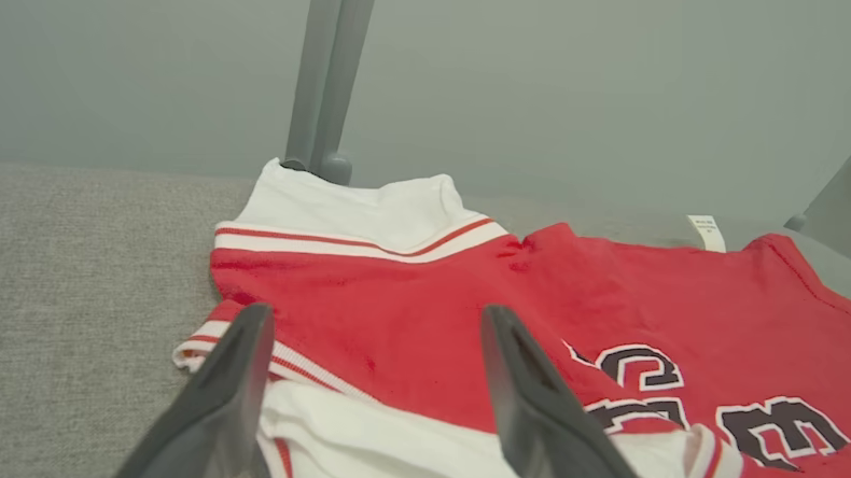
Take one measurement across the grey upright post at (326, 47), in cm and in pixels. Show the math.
Physical size ≈ 6.6 cm
Endpoints: (302, 43), (361, 53)
Apparent size = sqrt((361 - 302)^2 + (53 - 43)^2) = 60 px
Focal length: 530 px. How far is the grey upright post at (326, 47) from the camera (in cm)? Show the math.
Depth = focal length * physical size / apparent size = 530 * 6.6 / 60 = 58.3 cm
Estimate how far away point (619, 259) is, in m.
0.320
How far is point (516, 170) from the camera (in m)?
0.746
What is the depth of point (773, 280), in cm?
35.5
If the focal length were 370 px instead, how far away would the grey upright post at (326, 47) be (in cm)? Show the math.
Depth = focal length * physical size / apparent size = 370 * 6.6 / 60 = 40.7 cm
